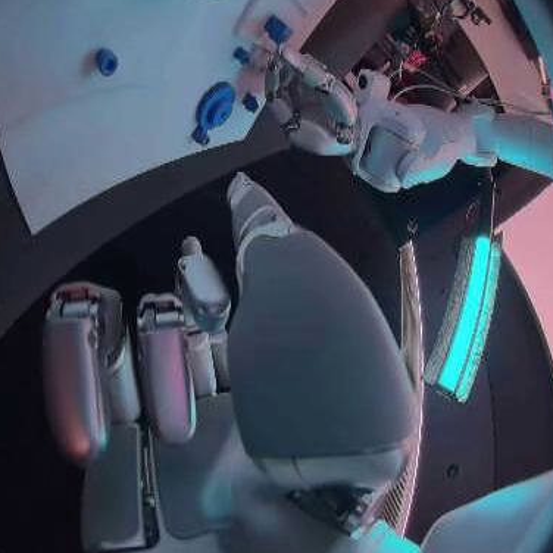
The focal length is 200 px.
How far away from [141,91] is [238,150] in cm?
32.3

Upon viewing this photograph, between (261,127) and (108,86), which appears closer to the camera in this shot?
(108,86)

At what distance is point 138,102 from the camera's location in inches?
4.92

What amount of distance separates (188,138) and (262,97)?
0.159 meters

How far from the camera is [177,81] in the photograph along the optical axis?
0.474ft

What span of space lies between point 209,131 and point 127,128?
0.151m

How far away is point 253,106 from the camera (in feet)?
0.894

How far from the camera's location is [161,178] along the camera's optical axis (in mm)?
257

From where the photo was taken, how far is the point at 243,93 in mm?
253

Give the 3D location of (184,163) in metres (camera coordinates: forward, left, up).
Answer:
(0.284, 0.148, 0.151)

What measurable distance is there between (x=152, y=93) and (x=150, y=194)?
16.1 centimetres

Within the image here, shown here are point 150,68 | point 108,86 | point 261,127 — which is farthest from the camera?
point 261,127

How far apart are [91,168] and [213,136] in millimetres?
206

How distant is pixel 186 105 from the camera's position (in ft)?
0.597

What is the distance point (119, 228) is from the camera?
0.811ft

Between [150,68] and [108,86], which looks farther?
[150,68]

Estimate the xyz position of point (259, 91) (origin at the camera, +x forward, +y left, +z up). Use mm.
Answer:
(282, 21, 253)

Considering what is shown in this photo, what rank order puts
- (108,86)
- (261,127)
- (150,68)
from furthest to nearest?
(261,127) → (150,68) → (108,86)

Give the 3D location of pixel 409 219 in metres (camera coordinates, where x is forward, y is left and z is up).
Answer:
(2.322, -1.801, 0.594)

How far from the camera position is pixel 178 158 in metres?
0.255

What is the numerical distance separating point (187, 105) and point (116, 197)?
13.2 centimetres

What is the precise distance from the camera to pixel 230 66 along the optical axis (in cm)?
18.7
